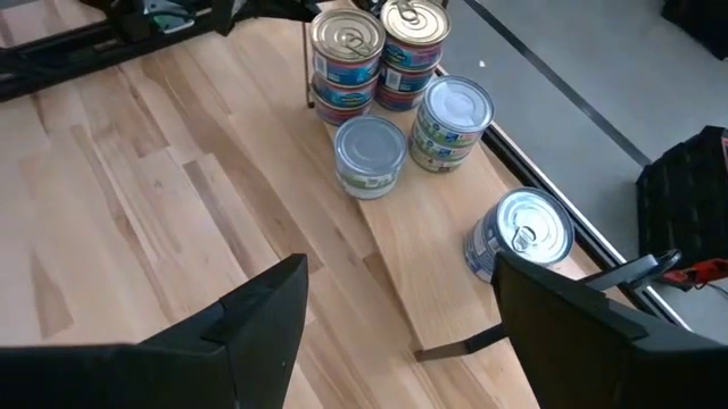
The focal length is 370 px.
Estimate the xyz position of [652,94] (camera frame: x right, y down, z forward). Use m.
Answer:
(1.473, -0.581, 1.912)

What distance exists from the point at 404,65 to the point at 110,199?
0.418 meters

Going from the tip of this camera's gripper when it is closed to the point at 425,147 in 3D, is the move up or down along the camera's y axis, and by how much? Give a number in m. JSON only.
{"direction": "up", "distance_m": 0.093}

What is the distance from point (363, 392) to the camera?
420mm

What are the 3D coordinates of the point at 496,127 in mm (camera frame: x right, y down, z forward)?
(197, -122, 579)

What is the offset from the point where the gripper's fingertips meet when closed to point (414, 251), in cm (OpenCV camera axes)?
(4.4, 3.8, 34.9)

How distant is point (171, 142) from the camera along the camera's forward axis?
0.528 metres

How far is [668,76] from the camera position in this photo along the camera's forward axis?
1984 millimetres

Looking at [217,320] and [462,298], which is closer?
[217,320]

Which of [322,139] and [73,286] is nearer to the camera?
[73,286]

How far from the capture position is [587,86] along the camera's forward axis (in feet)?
6.198

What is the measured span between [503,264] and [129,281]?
1.562 feet

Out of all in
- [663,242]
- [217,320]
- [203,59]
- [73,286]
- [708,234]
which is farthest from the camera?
[663,242]

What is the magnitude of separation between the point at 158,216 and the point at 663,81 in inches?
97.21

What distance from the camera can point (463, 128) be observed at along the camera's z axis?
42.7 cm

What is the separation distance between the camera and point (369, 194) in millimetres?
465

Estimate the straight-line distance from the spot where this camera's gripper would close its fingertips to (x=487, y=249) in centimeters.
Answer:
31.9

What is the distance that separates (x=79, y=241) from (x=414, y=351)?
1.425 ft

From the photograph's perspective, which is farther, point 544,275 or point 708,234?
point 708,234

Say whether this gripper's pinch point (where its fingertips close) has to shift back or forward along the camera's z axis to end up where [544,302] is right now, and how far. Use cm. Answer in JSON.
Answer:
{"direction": "back", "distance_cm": 2.9}

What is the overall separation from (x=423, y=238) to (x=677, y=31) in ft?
8.756

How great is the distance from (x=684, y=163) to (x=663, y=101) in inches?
27.32

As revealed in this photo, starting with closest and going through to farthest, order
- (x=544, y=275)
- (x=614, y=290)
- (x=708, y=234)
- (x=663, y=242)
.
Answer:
(x=544, y=275), (x=614, y=290), (x=708, y=234), (x=663, y=242)

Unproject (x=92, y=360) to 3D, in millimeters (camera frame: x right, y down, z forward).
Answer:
(-27, 15, 35)

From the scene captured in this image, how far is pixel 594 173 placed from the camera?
165.5 cm

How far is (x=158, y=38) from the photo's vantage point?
0.587m

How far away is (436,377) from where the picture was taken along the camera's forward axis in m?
0.436
